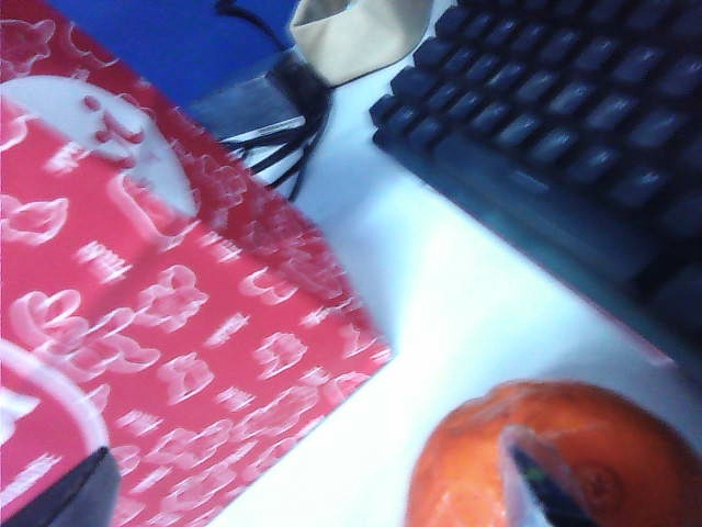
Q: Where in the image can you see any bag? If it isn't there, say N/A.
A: (166,307)
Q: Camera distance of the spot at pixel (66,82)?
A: Around 0.156 m.
